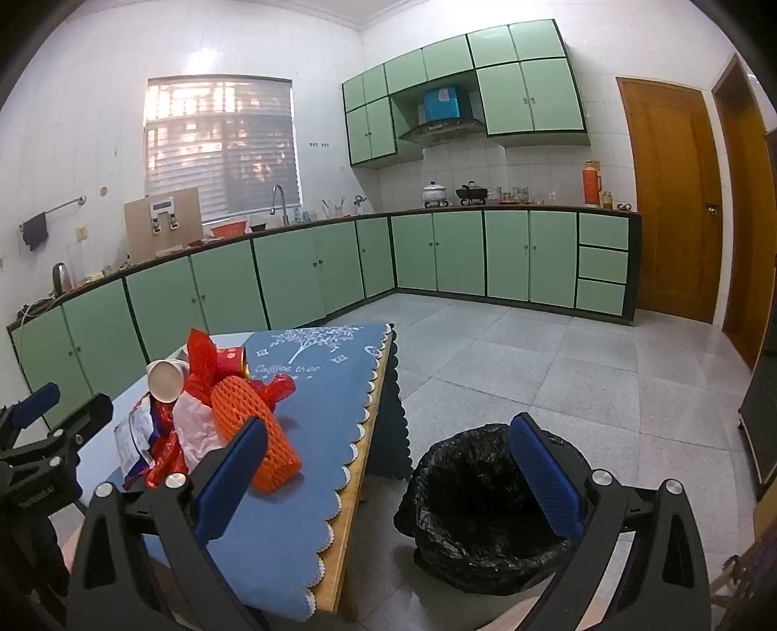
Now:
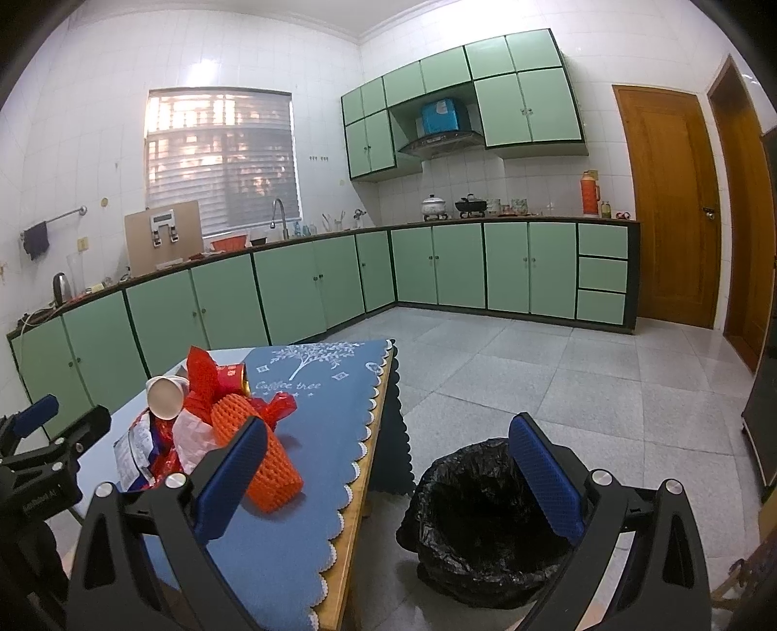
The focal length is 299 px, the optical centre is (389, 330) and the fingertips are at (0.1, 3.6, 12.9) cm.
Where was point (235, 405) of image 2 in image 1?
[234, 386]
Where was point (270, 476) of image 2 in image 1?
[268, 456]
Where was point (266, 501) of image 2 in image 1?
[265, 482]
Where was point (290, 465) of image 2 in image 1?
[289, 446]
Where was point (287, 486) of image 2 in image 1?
[285, 466]
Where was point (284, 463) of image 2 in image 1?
[283, 444]
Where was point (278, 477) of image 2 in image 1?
[276, 457]
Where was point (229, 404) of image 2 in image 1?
[229, 386]
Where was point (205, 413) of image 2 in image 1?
[205, 395]
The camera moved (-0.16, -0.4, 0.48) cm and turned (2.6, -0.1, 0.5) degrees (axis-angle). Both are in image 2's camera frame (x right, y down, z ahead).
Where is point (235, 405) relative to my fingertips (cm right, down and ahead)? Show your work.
Same point in image 1: (234, 386)
Lens distortion: too large to triangulate
Depth ≈ 28.7 cm
Right of the camera ≈ -16.8 cm
Down from the camera ≈ 8.1 cm
Offset = (right, down, depth) - fingertips = (-16.8, 8.1, 28.7) - (0.1, 3.6, 12.9) = (-16.9, 4.5, 15.8) cm
Between the fingers? no
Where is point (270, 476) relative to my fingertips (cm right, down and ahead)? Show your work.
Same point in image 1: (268, 456)
Lens distortion: too large to triangulate
Depth ≈ 23.6 cm
Right of the camera ≈ -11.0 cm
Down from the camera ≈ 13.5 cm
Offset = (right, down, depth) - fingertips = (-11.0, 13.5, 23.6) - (0.1, 3.6, 12.9) = (-11.1, 9.9, 10.7) cm
Between the fingers? no
